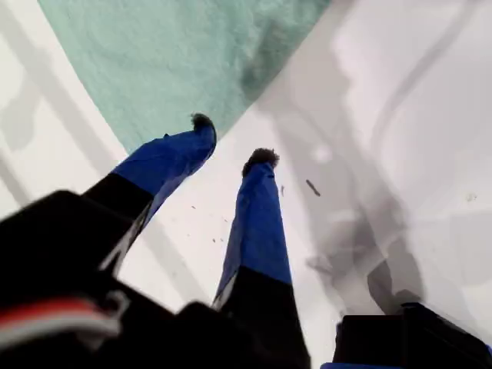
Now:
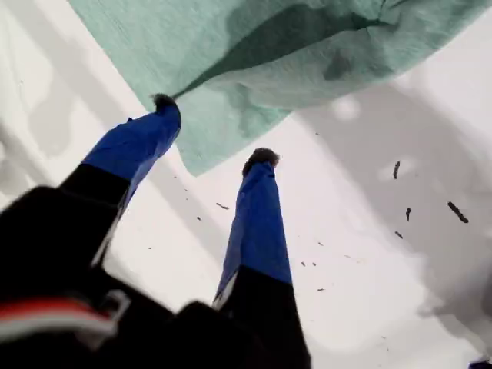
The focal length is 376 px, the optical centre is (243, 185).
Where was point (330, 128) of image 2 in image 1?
[233, 117]
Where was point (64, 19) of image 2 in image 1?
[38, 34]
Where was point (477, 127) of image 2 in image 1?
[323, 113]
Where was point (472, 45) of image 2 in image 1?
[313, 55]
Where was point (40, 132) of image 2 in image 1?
[7, 129]
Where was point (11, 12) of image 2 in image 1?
out of view
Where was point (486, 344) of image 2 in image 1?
[354, 292]
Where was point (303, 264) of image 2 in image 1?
[220, 235]
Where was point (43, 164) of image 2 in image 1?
[6, 158]
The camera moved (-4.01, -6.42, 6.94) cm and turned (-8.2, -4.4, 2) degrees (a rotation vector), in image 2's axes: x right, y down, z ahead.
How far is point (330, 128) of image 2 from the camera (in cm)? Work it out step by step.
Same point in image 1: (233, 117)
Lens distortion: small
Without the rotation = (233, 117) rotated by (8.2, 4.4, -2) degrees = (259, 59)
Shift in x = 259 - 330 = -71 px
Pixels from centre = 259 - 243 = 16 px
Depth = (focal length * move right - pixels from centre * move ahead) / shift = (376 * (-4.01) - 16 * 6.94) / (-71) = (-1507.76 - 111.04) / (-71) = -1618.8 / (-71) = 22.8 cm
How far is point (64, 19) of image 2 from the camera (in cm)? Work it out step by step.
Same point in image 1: (38, 34)
Lens distortion: small
Without the rotation = (38, 34) rotated by (8.2, 4.4, -2) degrees = (55, -18)
Shift in y = -18 - 19 = -37 px
Pixels from centre = -18 - 185 = -203 px
Depth = (focal length * move down - pixels from centre * move ahead) / shift = (376 * (-6.42) - (-203) * 6.94) / (-37) = (-2413.92 - (-1408.82)) / (-37) = -1005.1 / (-37) = 27.2 cm
